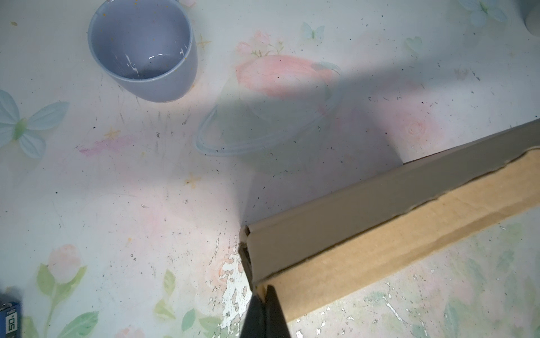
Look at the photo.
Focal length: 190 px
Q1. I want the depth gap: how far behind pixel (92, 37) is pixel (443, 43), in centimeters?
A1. ~14.8cm

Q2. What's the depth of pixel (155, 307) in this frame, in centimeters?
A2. ~25.1cm

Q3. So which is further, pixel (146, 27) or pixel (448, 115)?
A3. Pixel (448, 115)

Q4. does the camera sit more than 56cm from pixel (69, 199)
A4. Nope

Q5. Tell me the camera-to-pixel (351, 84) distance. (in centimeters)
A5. ~33.3cm

